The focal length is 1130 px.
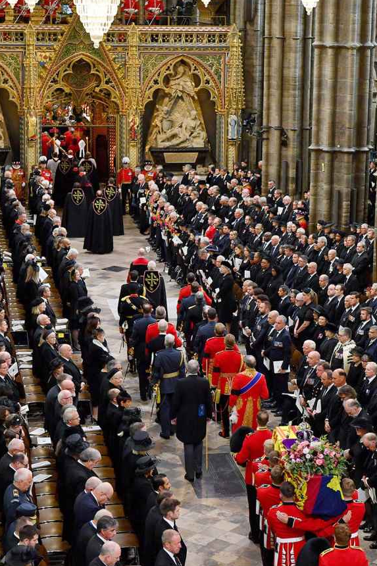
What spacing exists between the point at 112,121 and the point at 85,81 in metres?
1.69

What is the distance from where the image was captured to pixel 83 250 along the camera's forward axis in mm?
25617

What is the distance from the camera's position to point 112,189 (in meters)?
25.2

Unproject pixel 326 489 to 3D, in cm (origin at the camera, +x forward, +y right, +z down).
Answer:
(952, 116, 174)

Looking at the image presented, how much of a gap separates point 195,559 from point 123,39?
2104cm

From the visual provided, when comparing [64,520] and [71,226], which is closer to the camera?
[64,520]

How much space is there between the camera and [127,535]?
35.2 feet

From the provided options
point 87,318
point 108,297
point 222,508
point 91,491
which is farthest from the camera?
point 108,297

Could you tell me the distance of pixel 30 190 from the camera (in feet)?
91.0

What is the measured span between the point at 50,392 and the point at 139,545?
2475 mm

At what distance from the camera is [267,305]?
51.2 feet

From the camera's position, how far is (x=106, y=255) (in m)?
25.0

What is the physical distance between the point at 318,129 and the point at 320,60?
4.81 ft

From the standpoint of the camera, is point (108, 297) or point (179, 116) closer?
point (108, 297)

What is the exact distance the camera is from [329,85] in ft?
78.5

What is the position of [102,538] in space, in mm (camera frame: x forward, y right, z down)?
(8869, -667, 1988)

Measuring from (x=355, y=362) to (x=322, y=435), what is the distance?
1.11 m

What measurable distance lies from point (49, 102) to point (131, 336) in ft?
50.4

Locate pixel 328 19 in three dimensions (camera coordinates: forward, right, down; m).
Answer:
(23.69, 2.97, -5.59)

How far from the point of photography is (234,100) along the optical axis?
3069 centimetres

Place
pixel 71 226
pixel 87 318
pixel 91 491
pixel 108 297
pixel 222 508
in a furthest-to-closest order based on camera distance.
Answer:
1. pixel 71 226
2. pixel 108 297
3. pixel 87 318
4. pixel 222 508
5. pixel 91 491

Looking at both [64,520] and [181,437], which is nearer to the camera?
[64,520]

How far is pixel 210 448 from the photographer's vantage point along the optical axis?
14170 millimetres
